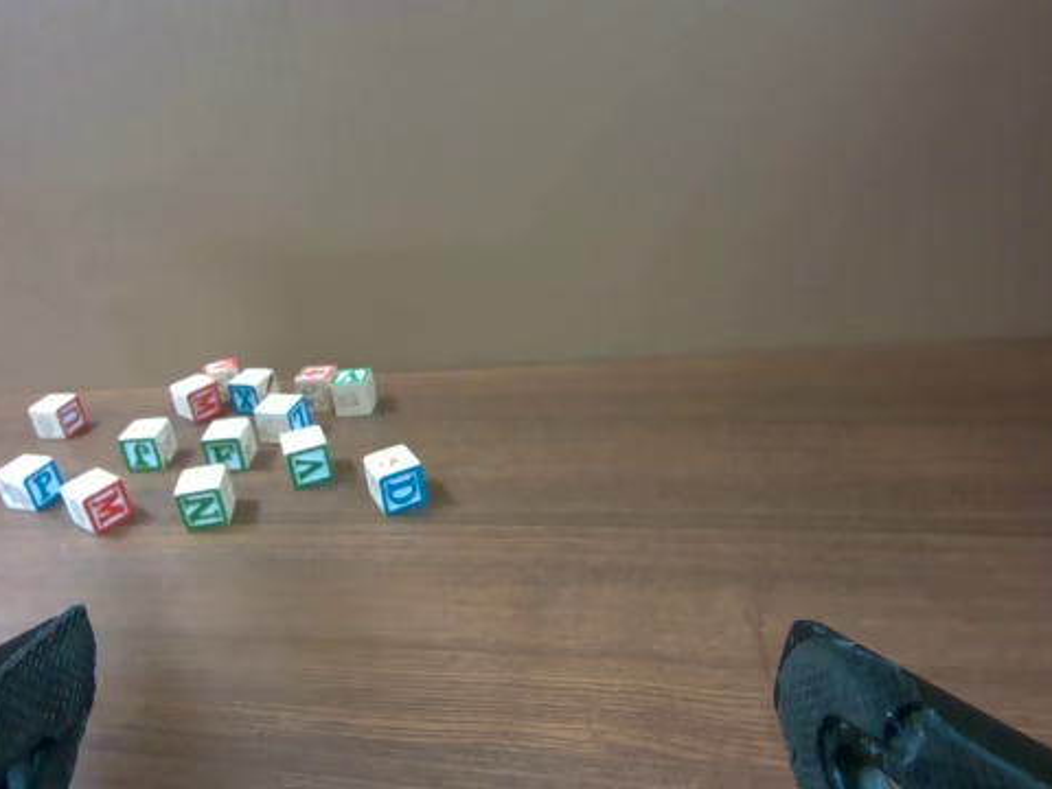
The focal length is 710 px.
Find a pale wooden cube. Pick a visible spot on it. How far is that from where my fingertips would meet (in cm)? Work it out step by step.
Where the fingertips would meet: at (434, 654), depth ≈ 9.5 cm
Pale wooden cube: at (95, 494), depth ≈ 47.4 cm
Ahead = object depth − fingertip depth = 47.4 − 9.5 = 37.9 cm
Right of the fingertips ≈ -22.8 cm
Down from the fingertips ≈ 3.3 cm
Distance = √(ahead² + right² + down²) = √(37.9² + (-22.8)² + 3.3²) = 44.4 cm
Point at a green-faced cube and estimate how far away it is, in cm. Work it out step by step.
Location: (147, 437)
Edge pixels: (121, 443), (176, 443)
Size in the image = 176 − 121 = 55 px
Physical size ≈ 4.0 cm
Distance from the camera = focal length × physical size ÷ size in the image = 710 × 4.0 ÷ 55 = 51.6 cm
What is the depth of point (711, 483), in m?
0.44
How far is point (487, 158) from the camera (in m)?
0.57
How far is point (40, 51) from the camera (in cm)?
58.6
